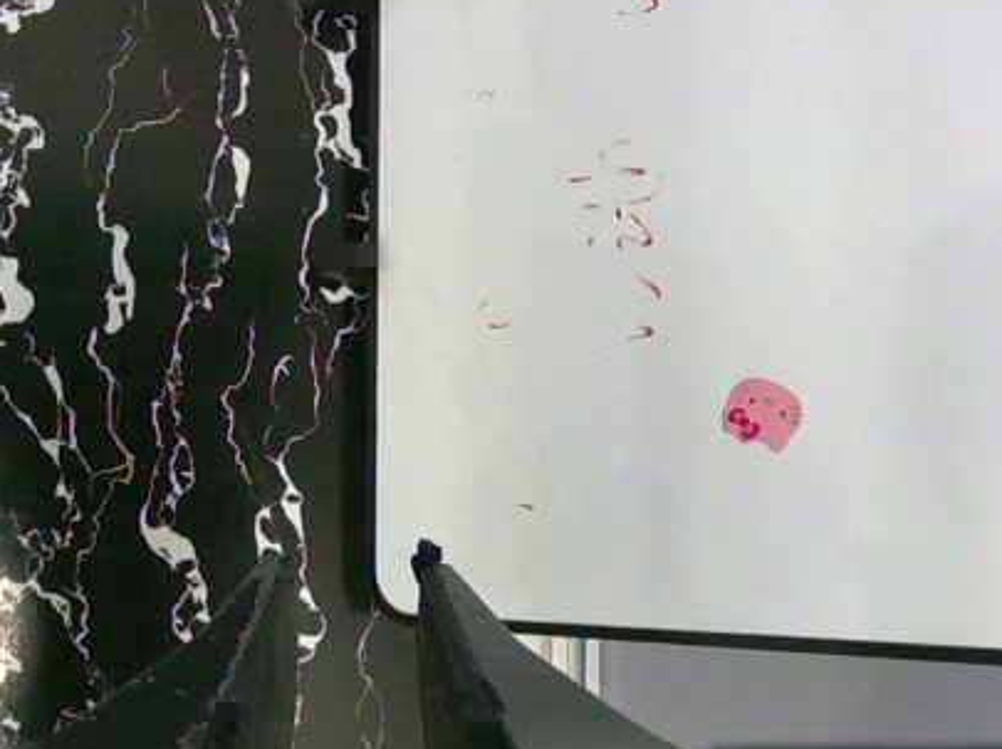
<question>If someone accidentally deleted half the image and the part of the white board seen at (812, 67) vanished, which half went, right or left?</question>
<answer>right</answer>
<question>Where should a robot be, right or left of the white board seen at (812, 67), to pull it away from the side edge of the picture it's nearest?</question>
<answer>left</answer>
